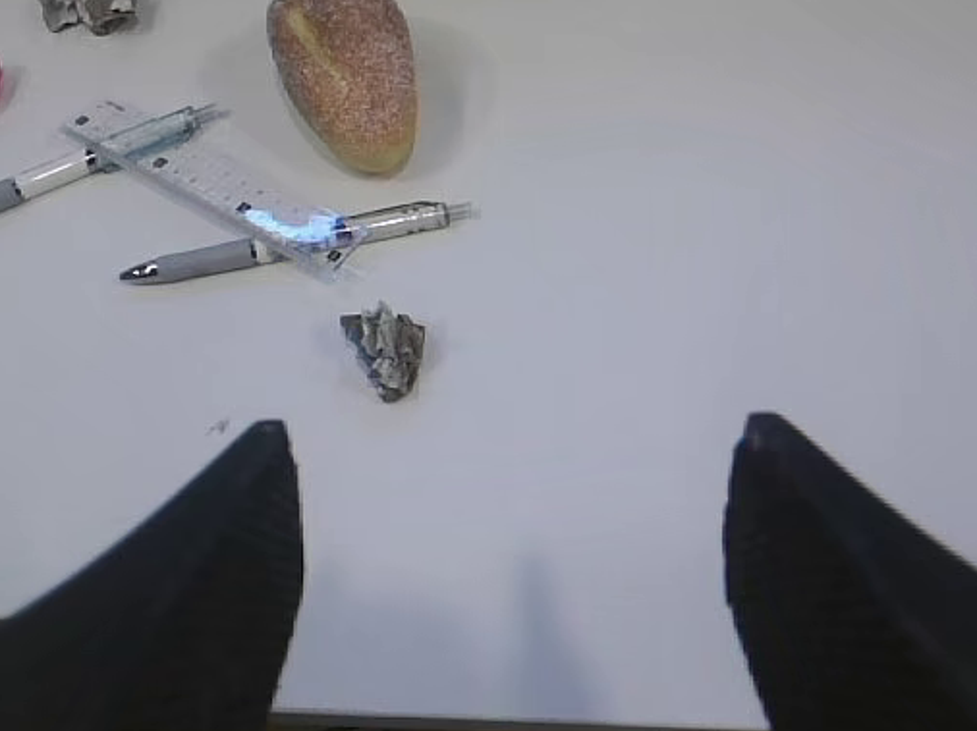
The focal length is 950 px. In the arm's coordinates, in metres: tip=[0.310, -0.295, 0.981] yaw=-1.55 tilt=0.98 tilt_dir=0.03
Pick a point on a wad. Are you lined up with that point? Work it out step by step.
Wad: pixel (385, 350)
Where the gripper would land if it went straight down: (502, 679)
Offset right in the image: about -0.044 m
Offset up in the image: about 0.114 m
Image right, in the arm's axes = (cos(yaw), sin(yaw)) = (cos(-1.55), sin(-1.55)) = (0.021, -1.000)
Image up, in the arm's axes = (-sin(yaw), cos(yaw)) = (1.000, 0.021)
Move = offset right * image right + offset up * image up = -0.044 * (0.021, -1.000) + 0.114 * (1.000, 0.021) = (0.113, 0.046) m
New position = tip + move = (0.310, -0.295) + (0.113, 0.046) = (0.423, -0.249) m
Length of the move = sqrt(0.113^2 + 0.046^2) = 0.122 m
Lined up (within 0.02 m)? 0.122 >= 0.02, so no
